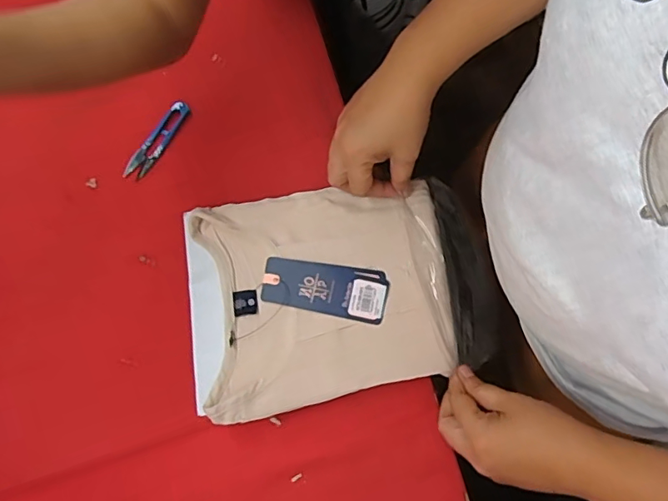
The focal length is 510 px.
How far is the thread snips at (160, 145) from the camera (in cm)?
57.5
